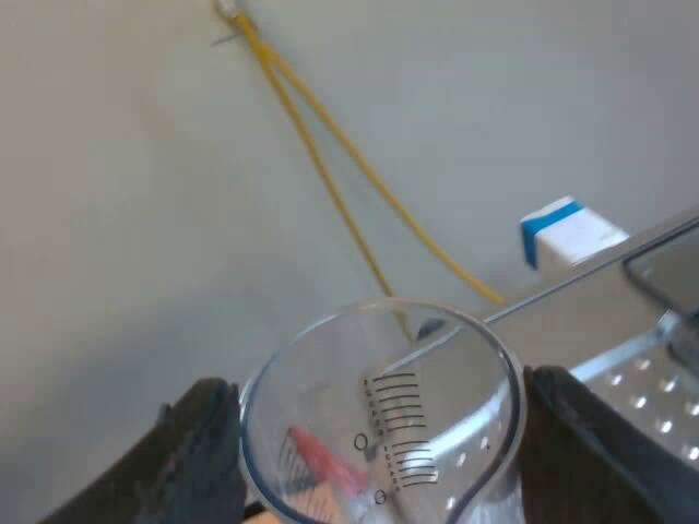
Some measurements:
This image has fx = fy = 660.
Q1. Which is nearer to us in this shot, the point at 89,175 or the point at 305,477?
A1. point at 305,477

Q2. Estimate how far from the lens the point at 551,50 is. In centimetres, please. Leave out the unit.
A2. 109.3

Q3. I need the actual distance from the point at 607,100 to the point at 305,477, not the on-screen one. In centimetres, please. Leave out the unit.
A3. 120.2

Q4. quick check: the point at 10,145 or the point at 140,252 closer to cam?
A4. point at 10,145

Q5. Estimate depth: the point at 607,100. In centimetres, please. Leave out the unit.
A5. 118.9

Q6. How far does the camera sit from the point at 375,22 (centimetres)? Leave out the unit.
A6. 96.3

Q7. Straight-line distance, the point at 140,252 to the point at 375,22 (centimetres)? Leave out the unit.
A7. 49.2

